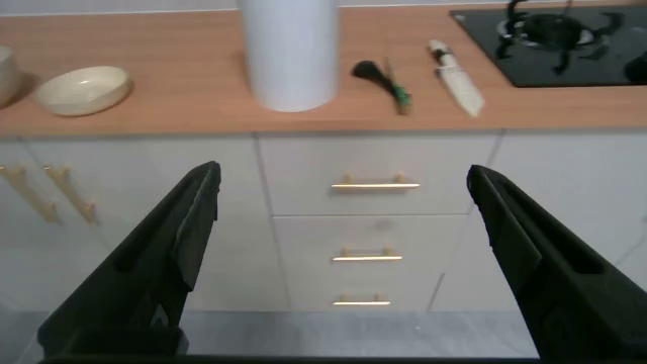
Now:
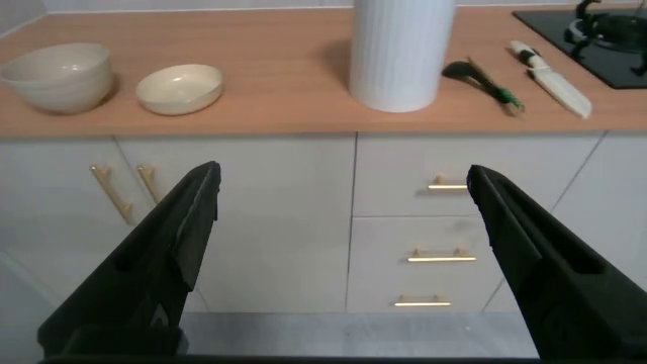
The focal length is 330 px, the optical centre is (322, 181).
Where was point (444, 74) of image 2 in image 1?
[352, 73]
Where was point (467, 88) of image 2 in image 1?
[372, 87]
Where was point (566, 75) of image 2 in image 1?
[475, 73]
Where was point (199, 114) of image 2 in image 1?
[98, 116]
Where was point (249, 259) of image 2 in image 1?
hidden
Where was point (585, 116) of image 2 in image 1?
[474, 114]
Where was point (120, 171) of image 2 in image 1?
[35, 171]
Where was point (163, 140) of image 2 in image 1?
[67, 140]
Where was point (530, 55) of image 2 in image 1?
[442, 53]
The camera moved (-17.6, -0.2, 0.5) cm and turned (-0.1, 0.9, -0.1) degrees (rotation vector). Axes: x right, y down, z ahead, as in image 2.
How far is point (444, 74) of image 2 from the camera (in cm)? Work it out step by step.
Same point in image 1: (352, 73)
Lens distortion: small
Corrected for the turn = (352, 73) rotated by (0.1, -0.9, 0.1) degrees = (347, 73)
Shift in x = 347 − 444 = -97 px
Pixels from centre = 347 − 322 = 25 px
Depth = (focal length × move right − pixels from centre × move ahead) ÷ shift = (330 × (-17.6) − 25 × 0.5) ÷ (-97) = (-5808 − 12.5) ÷ (-97) = -5820.5 ÷ (-97) = 60.0 cm
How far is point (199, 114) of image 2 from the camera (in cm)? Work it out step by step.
Same point in image 1: (98, 116)
Lens distortion: small
Corrected for the turn = (98, 116) rotated by (0.1, -0.9, 0.1) degrees = (90, 114)
Shift in x = 90 − 199 = -109 px
Pixels from centre = 90 − 322 = -232 px
Depth = (focal length × move right − pixels from centre × move ahead) ÷ shift = (330 × (-17.6) − (-232) × 0.5) ÷ (-109) = (-5808 − (-116)) ÷ (-109) = -5692 ÷ (-109) = 52.2 cm
